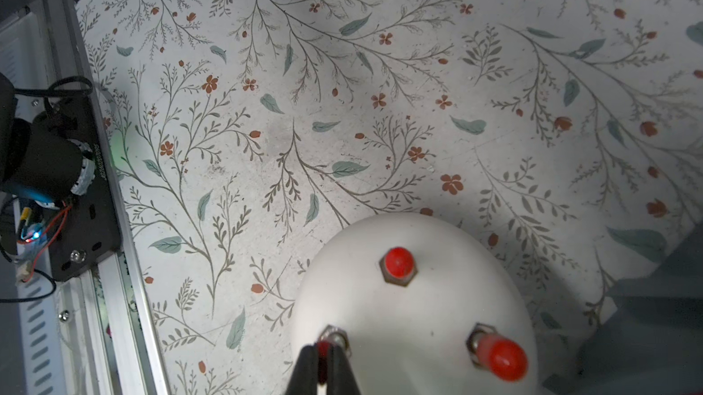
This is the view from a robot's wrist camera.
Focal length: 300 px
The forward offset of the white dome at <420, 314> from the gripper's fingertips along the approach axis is 1.8 centimetres.
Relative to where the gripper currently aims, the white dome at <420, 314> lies 3.4 centimetres to the right and 0.0 centimetres up.
